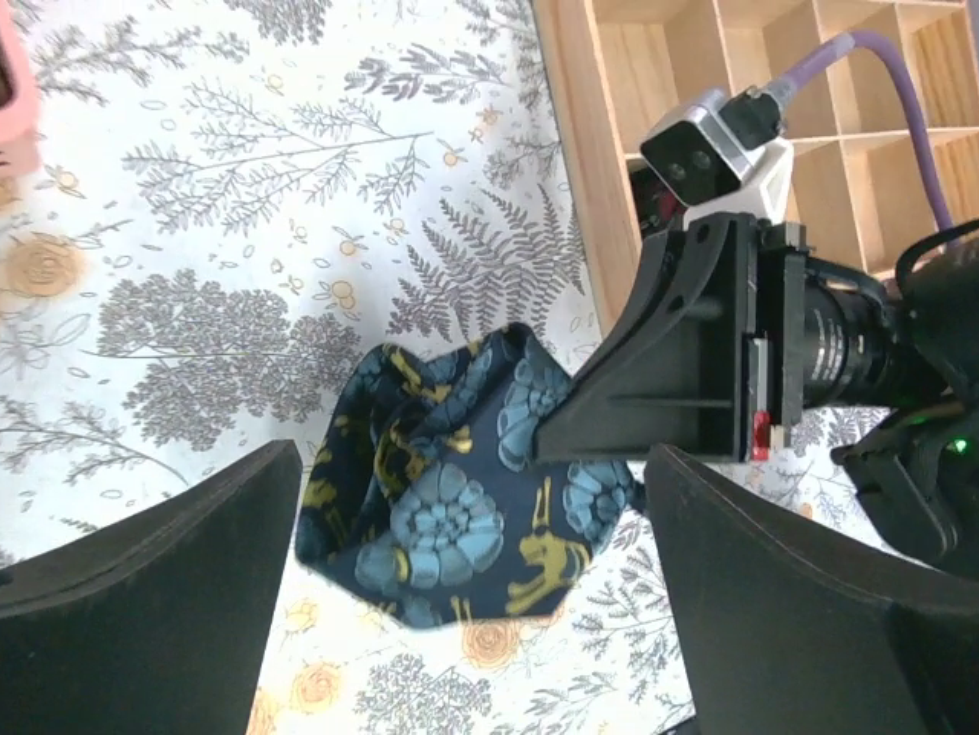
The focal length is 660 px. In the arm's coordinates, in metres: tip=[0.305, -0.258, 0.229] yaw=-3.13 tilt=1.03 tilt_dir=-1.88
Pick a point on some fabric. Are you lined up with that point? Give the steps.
Fabric: pixel (456, 532)
Where the gripper would land if lowered straight down: (283, 439)
Error right in the image ~ 0.035 m
Error up in the image ~ -0.031 m
Image right, in the arm's axes = (cos(yaw), sin(yaw)) = (cos(-3.13), sin(-3.13)) = (-1.000, -0.012)
Image up, in the arm's axes = (-sin(yaw), cos(yaw)) = (0.012, -1.000)
Move = error right * image right + error up * image up = 0.035 * (-1.000, -0.012) + (-0.031) * (0.012, -1.000) = (-0.035, 0.031) m
Goal = tip + move = (0.305, -0.258) + (-0.035, 0.031) = (0.270, -0.227) m
Distance to move = sqrt((-0.035)**2 + 0.031**2) = 0.047 m
Lined up (within 0.02 m)? 0.047 >= 0.02, so no
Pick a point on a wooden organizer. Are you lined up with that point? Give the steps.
Wooden organizer: pixel (637, 52)
Where the gripper would land if lowered straight down: (283, 439)
Error right in the image ~ 0.237 m
Error up in the image ~ 0.271 m
Image right, in the arm's axes = (cos(yaw), sin(yaw)) = (cos(-3.13), sin(-3.13)) = (-1.000, -0.012)
Image up, in the arm's axes = (-sin(yaw), cos(yaw)) = (0.012, -1.000)
Move = error right * image right + error up * image up = 0.237 * (-1.000, -0.012) + 0.271 * (0.012, -1.000) = (-0.234, -0.274) m
Goal = tip + move = (0.305, -0.258) + (-0.234, -0.274) = (0.071, -0.532) m
Distance to move = sqrt((-0.234)**2 + (-0.274)**2) = 0.360 m
Lined up (within 0.02 m)? 0.360 >= 0.02, so no
